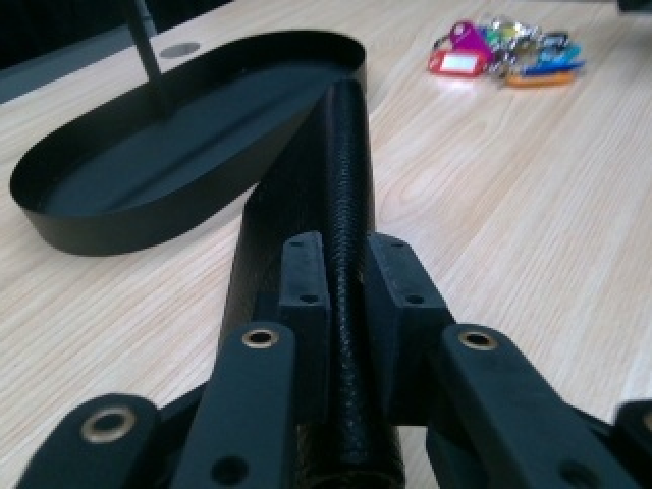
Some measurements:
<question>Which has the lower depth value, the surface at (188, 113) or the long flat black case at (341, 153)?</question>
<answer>the long flat black case at (341, 153)</answer>
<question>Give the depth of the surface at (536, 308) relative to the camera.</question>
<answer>around 0.202 m</answer>
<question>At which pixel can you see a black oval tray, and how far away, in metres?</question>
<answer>(174, 143), 0.346 m</answer>
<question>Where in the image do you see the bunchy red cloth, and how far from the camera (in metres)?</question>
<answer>The camera can't see the bunchy red cloth from here.</answer>
